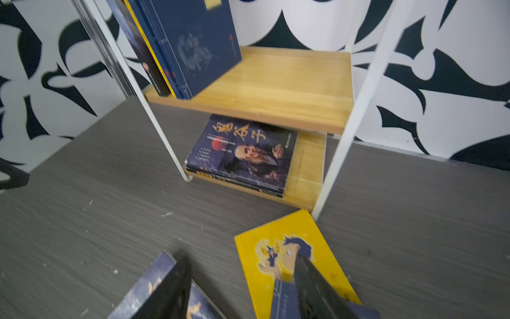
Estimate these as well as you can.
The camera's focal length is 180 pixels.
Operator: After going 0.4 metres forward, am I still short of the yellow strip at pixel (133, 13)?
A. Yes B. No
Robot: B
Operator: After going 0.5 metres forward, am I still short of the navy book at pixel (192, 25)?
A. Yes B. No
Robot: B
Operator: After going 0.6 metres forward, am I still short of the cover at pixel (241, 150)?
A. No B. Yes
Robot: A
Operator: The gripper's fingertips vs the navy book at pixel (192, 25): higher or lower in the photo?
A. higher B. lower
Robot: B
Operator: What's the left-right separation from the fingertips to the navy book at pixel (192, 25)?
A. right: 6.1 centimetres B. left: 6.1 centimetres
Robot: B
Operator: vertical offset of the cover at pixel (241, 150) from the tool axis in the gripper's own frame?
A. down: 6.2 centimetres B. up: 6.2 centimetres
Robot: A
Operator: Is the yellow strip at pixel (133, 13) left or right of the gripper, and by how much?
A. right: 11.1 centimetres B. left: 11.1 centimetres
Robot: B
